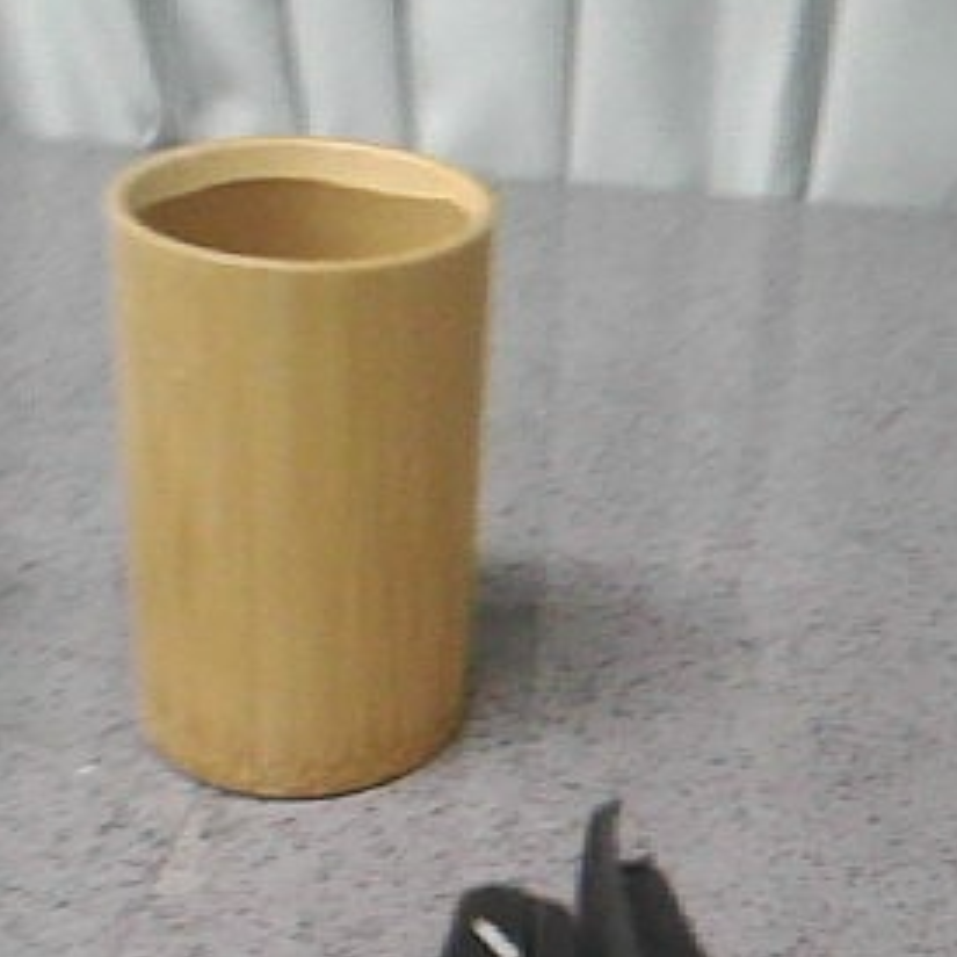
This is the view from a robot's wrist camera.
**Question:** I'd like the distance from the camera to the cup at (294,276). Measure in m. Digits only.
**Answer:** 0.328

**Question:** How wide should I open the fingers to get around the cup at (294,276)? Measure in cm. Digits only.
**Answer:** 7.5

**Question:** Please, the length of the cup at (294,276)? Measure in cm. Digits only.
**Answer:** 14.9

